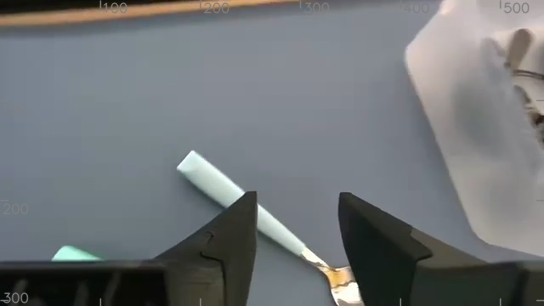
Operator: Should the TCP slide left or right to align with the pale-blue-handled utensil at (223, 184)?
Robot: left
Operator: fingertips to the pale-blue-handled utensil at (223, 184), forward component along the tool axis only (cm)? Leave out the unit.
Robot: 5.3
